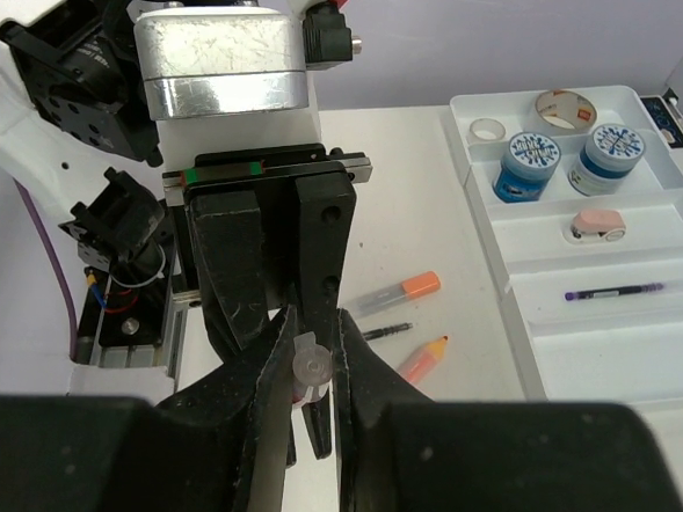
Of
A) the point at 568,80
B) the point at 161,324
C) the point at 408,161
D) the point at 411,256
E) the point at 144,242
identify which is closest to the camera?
the point at 144,242

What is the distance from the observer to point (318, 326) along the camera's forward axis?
0.621 ft

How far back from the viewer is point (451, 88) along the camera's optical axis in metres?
0.735

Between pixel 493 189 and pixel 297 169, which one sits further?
pixel 493 189

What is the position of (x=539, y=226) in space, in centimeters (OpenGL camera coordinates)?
(25.0, 3.7, -57.4)

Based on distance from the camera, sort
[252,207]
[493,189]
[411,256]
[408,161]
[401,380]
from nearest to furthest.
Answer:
[401,380]
[252,207]
[411,256]
[493,189]
[408,161]

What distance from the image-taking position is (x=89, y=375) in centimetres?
48.0

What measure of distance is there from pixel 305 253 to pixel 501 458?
0.145 metres

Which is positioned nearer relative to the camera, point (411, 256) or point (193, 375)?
point (193, 375)

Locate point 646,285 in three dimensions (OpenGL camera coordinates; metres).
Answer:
(0.351, -0.034, -0.521)

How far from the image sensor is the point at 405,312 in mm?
517

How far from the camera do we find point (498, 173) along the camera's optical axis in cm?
59.3

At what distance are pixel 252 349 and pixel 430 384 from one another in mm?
401

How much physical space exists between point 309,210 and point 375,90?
62.3cm

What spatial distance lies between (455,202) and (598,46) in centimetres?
34.7

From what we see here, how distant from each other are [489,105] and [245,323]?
60.1 cm

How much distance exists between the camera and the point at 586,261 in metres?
0.534

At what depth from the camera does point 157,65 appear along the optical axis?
10.9 cm

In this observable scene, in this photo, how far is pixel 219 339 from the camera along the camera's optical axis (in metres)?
0.211

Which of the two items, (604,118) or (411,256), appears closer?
(411,256)

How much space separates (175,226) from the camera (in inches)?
7.31

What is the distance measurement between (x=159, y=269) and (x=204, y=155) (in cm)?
39.7

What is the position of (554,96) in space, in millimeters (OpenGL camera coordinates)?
(304, 227, -653)
